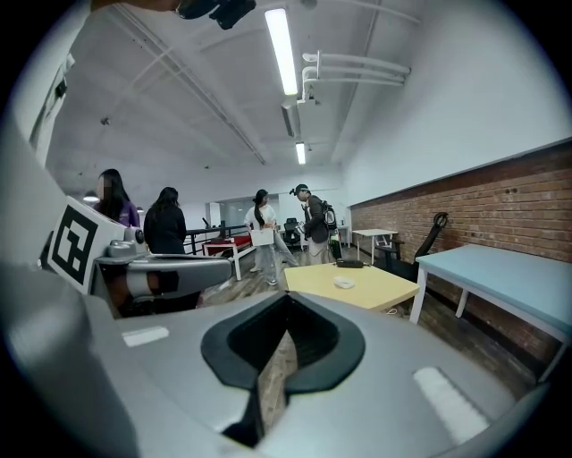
How far is the yellow table located at <376, 289> located from the soap located at <344, 283> in meters? Return JSON.
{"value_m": 0.16}
Give me the depth of the spot at pixel <164, 202>. In meters, please. Return JSON.
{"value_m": 1.07}
Is it the yellow table located at <376, 289> or the spot at pixel <176, 216> that's farther from the camera? Return JSON.
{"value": "spot at pixel <176, 216>"}
What depth does the camera see the spot at pixel <267, 140> at in meters? Return JSON.
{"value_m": 3.51}
Is the soap located at <344, 283> further back in the scene than the spot at pixel <369, 175>? Return JSON.
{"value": false}
Q: distance between the spot at pixel <164, 202> and the spot at pixel <267, 140> in meters? Return JSON.
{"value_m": 3.38}
Now determine: the spot at pixel <222, 172> or the spot at pixel <264, 122>, which is farther from the camera? Return JSON.
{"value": "spot at pixel <222, 172>"}
Measure the straight-line distance from the spot at pixel <176, 216> to the spot at pixel <369, 175>. In meters, please. Return JSON.
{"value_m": 3.45}
